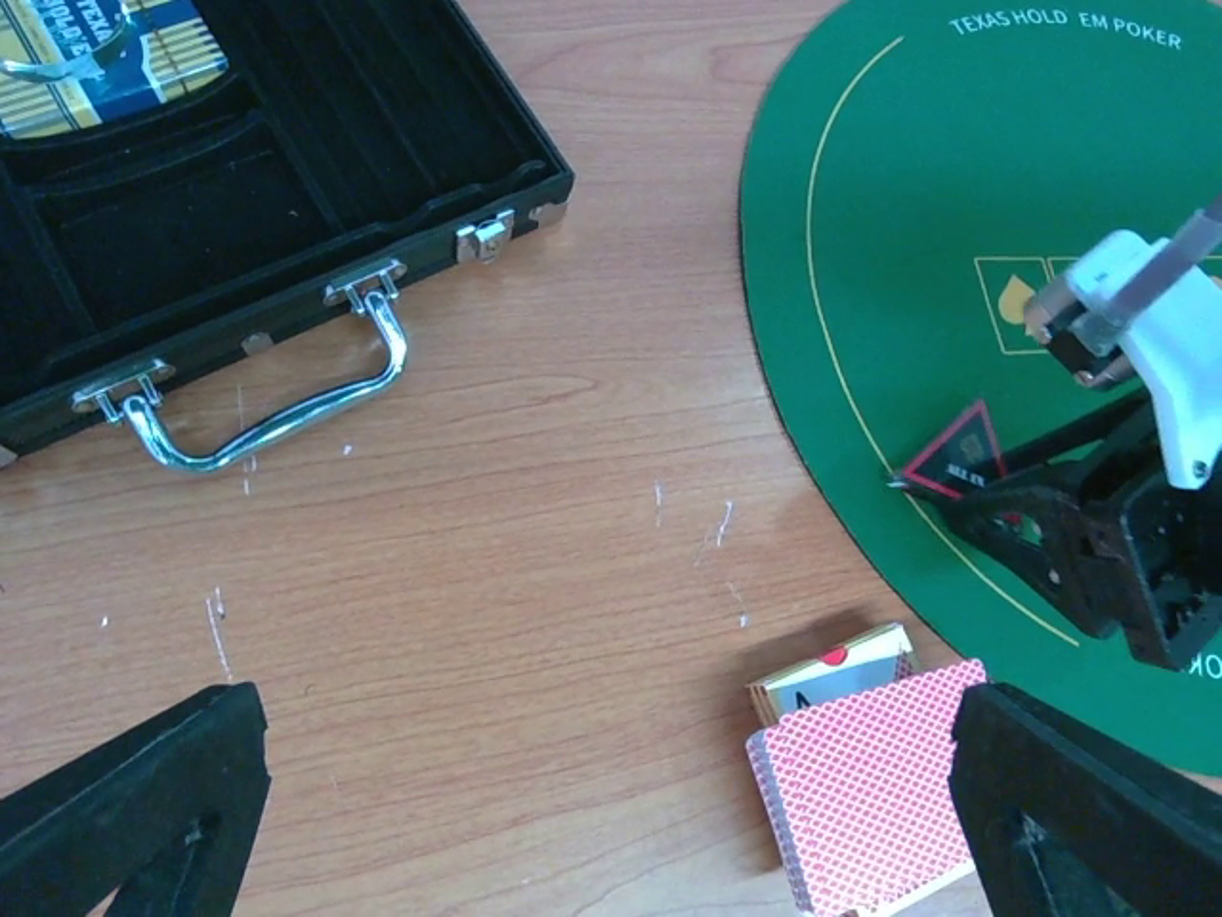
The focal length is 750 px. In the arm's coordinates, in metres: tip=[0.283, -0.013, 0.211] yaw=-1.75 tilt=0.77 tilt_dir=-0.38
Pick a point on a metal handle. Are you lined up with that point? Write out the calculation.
Metal handle: at (333, 402)
Where the gripper would land if it went straight down: (510, 718)
Error right in the picture ≈ -0.075 m
Error up in the picture ≈ 0.117 m
Picture right, in the arm's axes = (cos(yaw), sin(yaw)) = (cos(-1.75), sin(-1.75)) = (-0.178, -0.984)
Picture up, in the arm's axes = (-sin(yaw), cos(yaw)) = (0.984, -0.178)
Move = error right · picture right + error up · picture up = -0.075 · (-0.178, -0.984) + 0.117 · (0.984, -0.178) = (0.128, 0.053) m
Goal = tip + move = (0.283, -0.013) + (0.128, 0.053) = (0.411, 0.040) m
Length of the move = √(0.128² + 0.053²) = 0.139 m
Lined up (within 0.02 m)? 0.139 ≥ 0.02, so no
